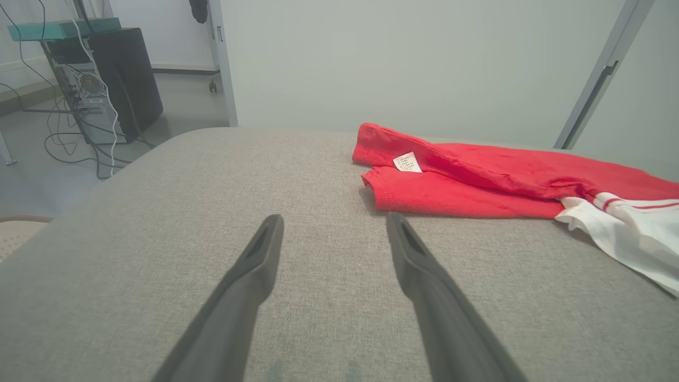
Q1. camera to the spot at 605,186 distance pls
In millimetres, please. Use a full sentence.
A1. The distance from the camera to the spot at 605,186 is 280 millimetres.

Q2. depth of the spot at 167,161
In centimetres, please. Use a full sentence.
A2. Measured from the camera, the spot at 167,161 is 35.4 centimetres away.

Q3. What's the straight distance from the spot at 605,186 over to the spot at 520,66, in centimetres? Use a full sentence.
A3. Going straight from the spot at 605,186 to the spot at 520,66 covers 50.5 centimetres.

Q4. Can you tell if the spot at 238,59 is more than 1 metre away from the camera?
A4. Nope.

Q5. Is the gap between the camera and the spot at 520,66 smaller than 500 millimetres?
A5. Nope.

